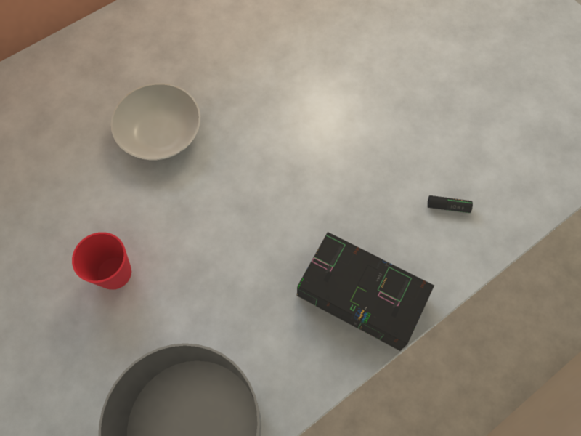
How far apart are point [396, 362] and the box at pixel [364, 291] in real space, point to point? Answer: 100.8 cm
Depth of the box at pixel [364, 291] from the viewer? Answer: 82.3 cm
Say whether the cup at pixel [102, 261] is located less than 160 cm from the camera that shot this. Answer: yes
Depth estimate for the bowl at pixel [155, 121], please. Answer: 99.6 cm
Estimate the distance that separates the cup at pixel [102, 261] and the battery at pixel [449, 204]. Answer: 56.8 cm
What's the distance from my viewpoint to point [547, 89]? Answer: 103.2 cm
